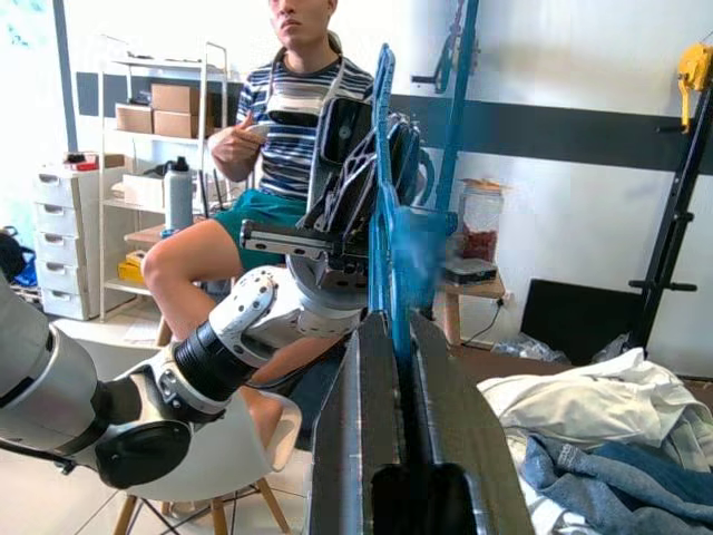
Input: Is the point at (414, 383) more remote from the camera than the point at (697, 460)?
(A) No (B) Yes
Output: A
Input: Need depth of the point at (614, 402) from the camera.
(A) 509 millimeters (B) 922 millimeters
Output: A
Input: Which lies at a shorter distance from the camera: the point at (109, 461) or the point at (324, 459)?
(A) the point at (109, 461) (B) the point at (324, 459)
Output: B
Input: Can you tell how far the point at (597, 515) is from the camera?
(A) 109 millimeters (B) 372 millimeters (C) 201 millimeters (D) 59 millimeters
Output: B
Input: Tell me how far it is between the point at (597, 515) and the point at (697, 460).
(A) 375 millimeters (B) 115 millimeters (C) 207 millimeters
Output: C
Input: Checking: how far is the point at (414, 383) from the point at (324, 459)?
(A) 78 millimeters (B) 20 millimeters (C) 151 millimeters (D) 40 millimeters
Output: B
